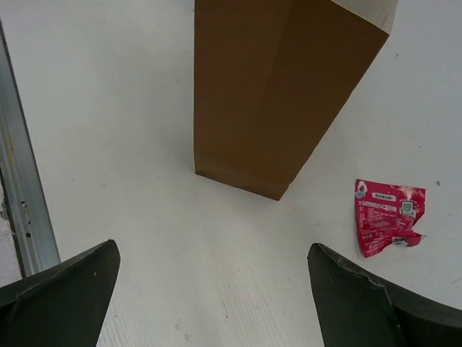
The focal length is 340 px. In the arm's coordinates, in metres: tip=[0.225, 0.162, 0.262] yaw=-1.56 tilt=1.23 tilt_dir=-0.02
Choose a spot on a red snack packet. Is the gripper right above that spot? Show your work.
Red snack packet: pixel (387, 208)
Spot straight below the gripper: (198, 300)
Error right in the picture ≈ 0.235 m
Error up in the picture ≈ 0.116 m
Picture right, in the arm's axes = (cos(yaw), sin(yaw)) = (cos(-1.56), sin(-1.56)) = (0.011, -1.000)
Picture up, in the arm's axes = (-sin(yaw), cos(yaw)) = (1.000, 0.011)
Move = error right × picture right + error up × picture up = 0.235 × (0.011, -1.000) + 0.116 × (1.000, 0.011) = (0.119, -0.234) m
Target = tip + move = (0.225, 0.162) + (0.119, -0.234) = (0.344, -0.072) m
Length of the move = √(0.119² + (-0.234)²) = 0.263 m
Lined up (within 0.02 m)? 0.263 ≥ 0.02, so no
